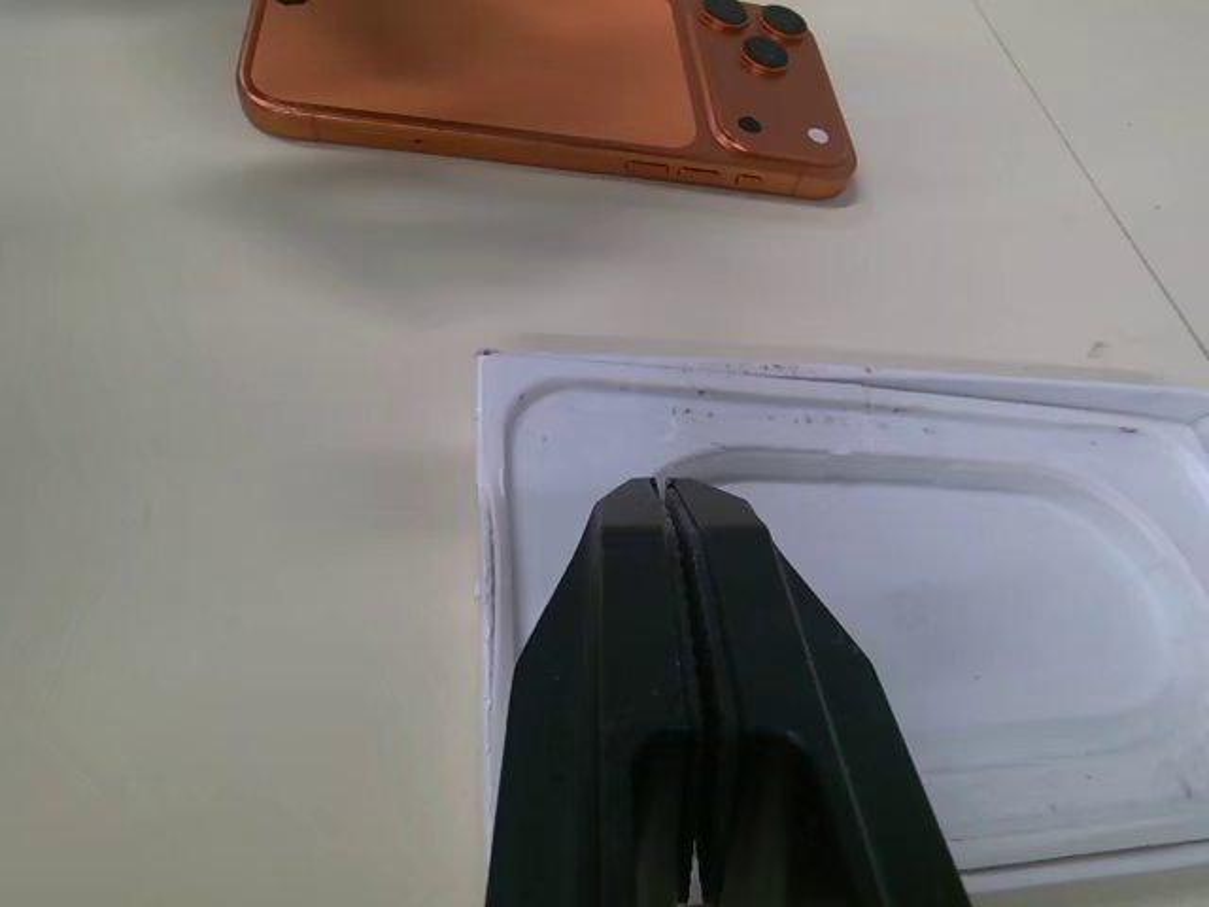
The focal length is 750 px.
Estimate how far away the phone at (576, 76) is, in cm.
20.2
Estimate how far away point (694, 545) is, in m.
0.07
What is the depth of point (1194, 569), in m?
0.15
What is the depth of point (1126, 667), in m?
0.14
